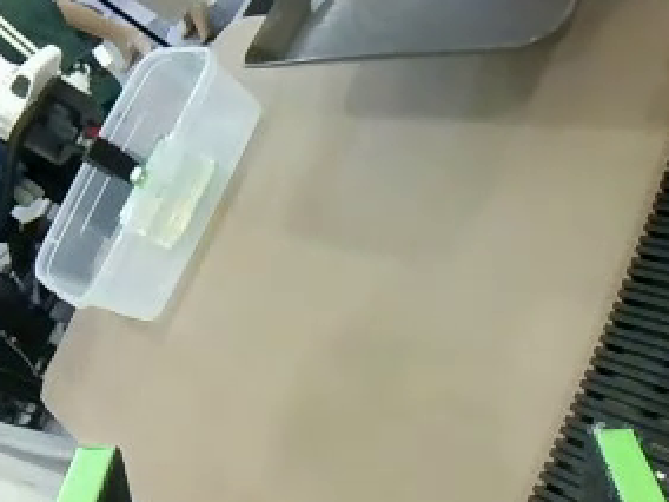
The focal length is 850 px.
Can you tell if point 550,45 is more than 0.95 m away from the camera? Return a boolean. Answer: false
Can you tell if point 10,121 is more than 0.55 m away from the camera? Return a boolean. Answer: true
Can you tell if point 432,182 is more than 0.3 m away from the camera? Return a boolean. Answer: true
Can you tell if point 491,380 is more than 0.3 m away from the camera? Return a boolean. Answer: true
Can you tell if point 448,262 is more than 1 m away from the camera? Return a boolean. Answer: false
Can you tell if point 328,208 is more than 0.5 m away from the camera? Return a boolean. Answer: true
